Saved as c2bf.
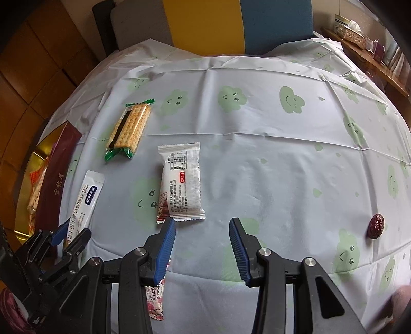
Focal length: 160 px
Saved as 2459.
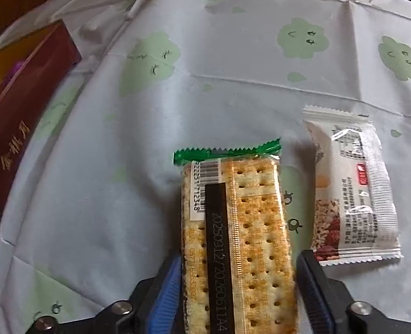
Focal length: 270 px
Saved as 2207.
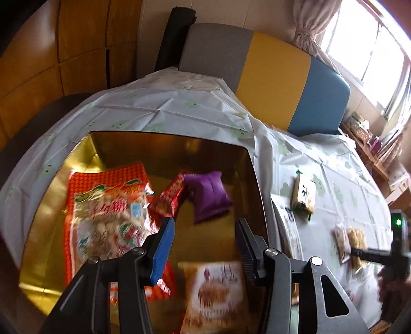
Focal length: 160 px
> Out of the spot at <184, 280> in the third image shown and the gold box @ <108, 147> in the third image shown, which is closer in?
the spot at <184, 280> in the third image shown
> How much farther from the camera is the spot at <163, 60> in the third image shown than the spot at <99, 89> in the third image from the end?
439 mm
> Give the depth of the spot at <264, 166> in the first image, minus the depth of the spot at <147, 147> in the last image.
-75 mm
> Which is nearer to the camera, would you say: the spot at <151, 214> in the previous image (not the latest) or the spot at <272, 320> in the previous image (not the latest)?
the spot at <272, 320> in the previous image (not the latest)
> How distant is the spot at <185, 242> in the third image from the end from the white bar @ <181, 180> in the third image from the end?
65 mm
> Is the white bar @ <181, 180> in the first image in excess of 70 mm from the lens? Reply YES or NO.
YES
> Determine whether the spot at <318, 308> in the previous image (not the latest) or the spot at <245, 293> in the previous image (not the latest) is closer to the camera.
the spot at <318, 308> in the previous image (not the latest)
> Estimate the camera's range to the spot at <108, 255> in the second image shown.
137 mm
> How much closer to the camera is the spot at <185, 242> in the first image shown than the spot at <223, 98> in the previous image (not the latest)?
32 mm
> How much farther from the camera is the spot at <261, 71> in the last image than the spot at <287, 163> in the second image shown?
541 mm
